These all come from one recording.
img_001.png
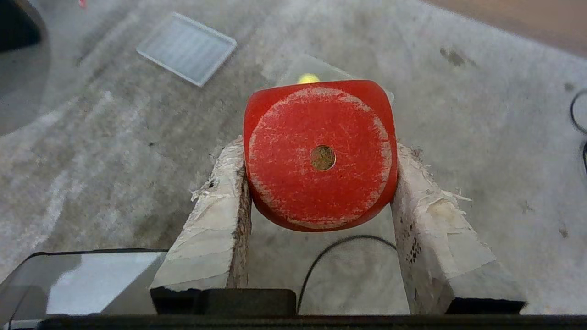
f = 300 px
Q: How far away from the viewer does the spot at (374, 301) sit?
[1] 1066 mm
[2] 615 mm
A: [2] 615 mm
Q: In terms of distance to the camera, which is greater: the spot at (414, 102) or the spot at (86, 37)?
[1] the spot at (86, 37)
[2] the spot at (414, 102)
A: [1] the spot at (86, 37)
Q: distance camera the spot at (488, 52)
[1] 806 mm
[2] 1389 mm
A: [1] 806 mm
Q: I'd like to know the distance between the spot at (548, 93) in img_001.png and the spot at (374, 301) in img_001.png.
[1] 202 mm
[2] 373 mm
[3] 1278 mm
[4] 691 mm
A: [4] 691 mm
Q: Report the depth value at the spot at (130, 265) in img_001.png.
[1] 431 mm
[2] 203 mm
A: [1] 431 mm
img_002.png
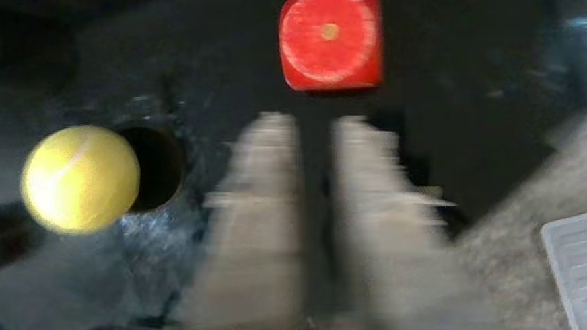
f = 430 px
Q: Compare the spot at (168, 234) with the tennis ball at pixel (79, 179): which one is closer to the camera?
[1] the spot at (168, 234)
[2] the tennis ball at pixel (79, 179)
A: [2] the tennis ball at pixel (79, 179)
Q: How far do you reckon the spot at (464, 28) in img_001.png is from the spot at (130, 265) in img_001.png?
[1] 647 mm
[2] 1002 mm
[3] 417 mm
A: [2] 1002 mm
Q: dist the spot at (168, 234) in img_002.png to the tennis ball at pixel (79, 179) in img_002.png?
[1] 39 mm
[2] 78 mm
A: [2] 78 mm
